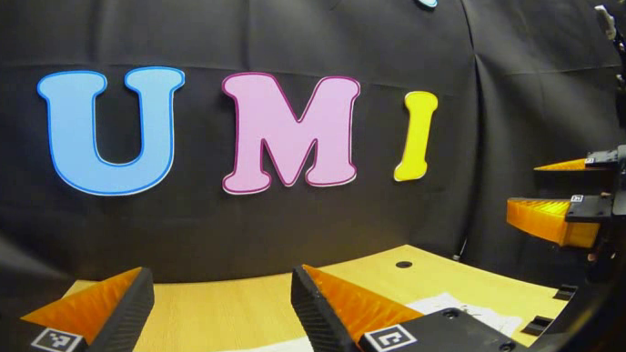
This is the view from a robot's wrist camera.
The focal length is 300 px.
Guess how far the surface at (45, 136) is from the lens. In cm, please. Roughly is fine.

41

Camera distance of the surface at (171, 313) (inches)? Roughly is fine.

22

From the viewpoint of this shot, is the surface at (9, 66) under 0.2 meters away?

no

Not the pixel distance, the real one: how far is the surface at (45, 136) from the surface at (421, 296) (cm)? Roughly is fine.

98

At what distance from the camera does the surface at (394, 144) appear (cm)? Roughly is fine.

80

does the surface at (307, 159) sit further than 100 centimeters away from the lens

no

